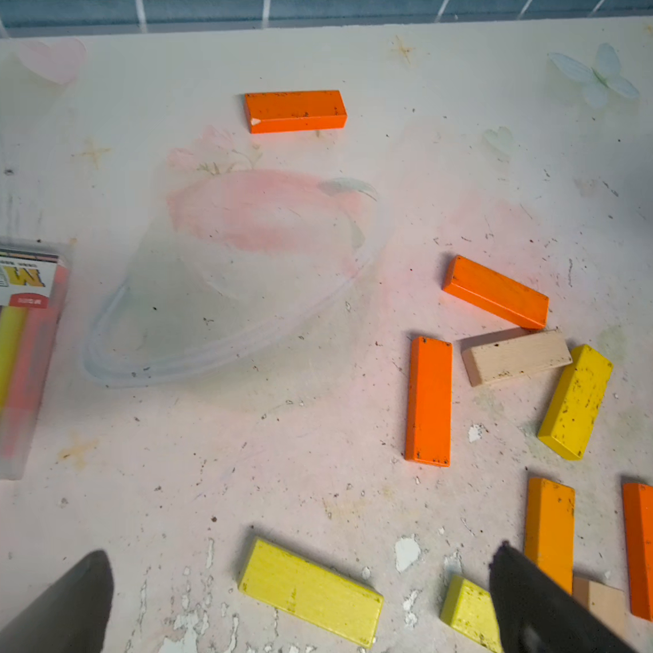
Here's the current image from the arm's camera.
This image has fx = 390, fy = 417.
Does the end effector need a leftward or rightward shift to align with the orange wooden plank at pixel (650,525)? Right
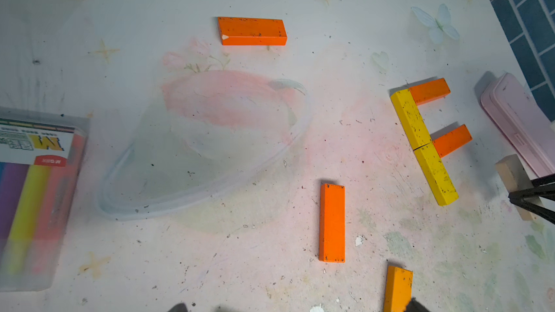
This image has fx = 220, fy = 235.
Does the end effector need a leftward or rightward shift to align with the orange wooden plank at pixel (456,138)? Right
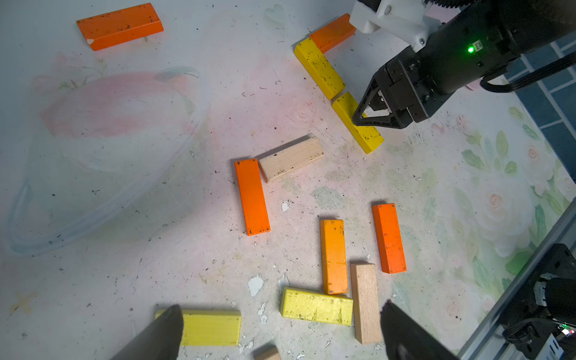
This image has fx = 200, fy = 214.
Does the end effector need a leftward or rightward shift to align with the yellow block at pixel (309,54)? Right
